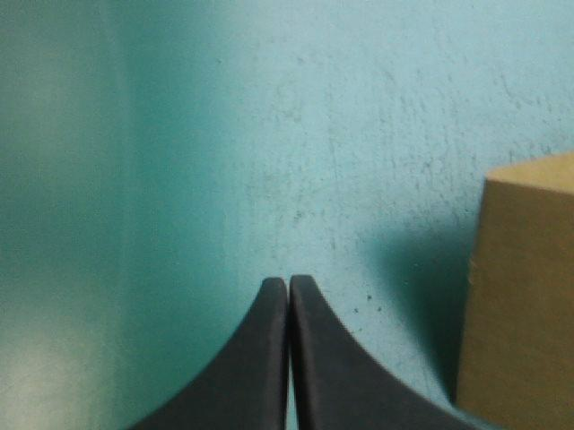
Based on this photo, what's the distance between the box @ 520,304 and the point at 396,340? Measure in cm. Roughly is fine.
10 centimetres
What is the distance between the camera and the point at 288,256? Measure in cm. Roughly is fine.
31 centimetres
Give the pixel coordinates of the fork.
The camera can't see the fork from here.
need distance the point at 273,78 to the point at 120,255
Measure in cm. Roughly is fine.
17 centimetres
